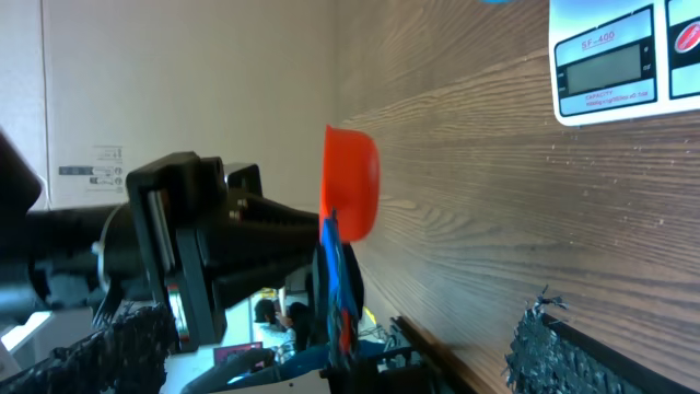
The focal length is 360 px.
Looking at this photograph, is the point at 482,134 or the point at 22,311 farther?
the point at 482,134

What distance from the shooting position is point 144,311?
0.083 m

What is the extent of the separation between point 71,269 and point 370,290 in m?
0.626

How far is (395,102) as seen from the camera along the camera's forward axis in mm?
598

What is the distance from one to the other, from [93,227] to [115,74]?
782 millimetres

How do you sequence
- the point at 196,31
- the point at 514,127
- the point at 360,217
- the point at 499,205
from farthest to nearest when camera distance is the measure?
the point at 196,31, the point at 499,205, the point at 514,127, the point at 360,217

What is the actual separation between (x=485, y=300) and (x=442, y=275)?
3.45 inches

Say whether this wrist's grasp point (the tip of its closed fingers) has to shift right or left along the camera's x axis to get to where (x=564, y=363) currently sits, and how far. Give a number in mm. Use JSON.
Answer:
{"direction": "right", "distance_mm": 48}

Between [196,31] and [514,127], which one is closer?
[514,127]

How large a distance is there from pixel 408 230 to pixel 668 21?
40.5 cm

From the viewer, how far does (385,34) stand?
2.049ft

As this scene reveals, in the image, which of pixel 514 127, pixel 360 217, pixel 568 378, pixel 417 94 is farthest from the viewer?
pixel 417 94

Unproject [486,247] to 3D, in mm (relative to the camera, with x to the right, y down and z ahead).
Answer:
(152, 58, 387)

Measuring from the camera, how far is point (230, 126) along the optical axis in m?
0.866

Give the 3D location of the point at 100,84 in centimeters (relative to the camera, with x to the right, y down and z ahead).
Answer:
(-54.7, -24.4, 78.0)

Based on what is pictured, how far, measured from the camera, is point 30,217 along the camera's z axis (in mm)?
173

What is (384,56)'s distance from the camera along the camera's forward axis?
2.075 ft

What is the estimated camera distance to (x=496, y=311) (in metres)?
0.375

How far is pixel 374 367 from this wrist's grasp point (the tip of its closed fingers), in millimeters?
403

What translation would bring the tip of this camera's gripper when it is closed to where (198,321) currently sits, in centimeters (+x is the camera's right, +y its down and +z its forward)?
(-7.3, 2.7, 7.9)

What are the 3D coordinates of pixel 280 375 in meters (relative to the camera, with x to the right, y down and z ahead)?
(-0.076, 0.206, 0.402)

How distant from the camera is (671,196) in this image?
0.217m

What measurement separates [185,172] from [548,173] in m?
0.284

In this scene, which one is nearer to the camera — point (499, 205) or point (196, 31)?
point (499, 205)

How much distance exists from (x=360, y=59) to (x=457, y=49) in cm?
36.7

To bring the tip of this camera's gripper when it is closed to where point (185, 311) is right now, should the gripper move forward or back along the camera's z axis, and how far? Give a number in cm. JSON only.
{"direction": "forward", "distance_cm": 7.7}

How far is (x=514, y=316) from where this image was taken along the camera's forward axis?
349 millimetres
